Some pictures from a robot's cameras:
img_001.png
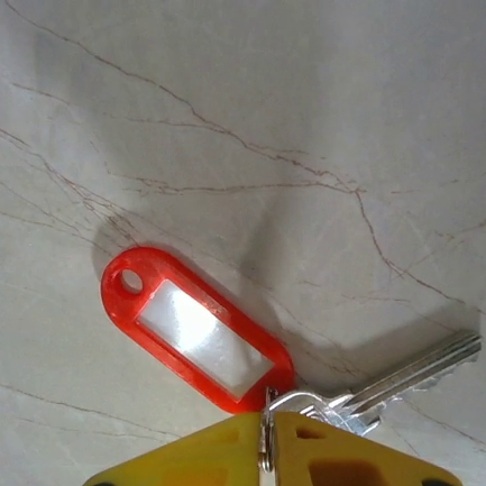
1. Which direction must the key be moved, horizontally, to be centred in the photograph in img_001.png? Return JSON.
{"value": "left"}
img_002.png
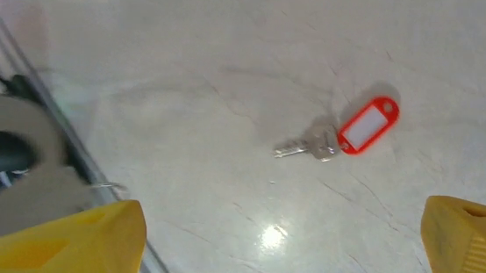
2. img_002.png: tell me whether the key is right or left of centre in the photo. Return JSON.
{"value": "right"}
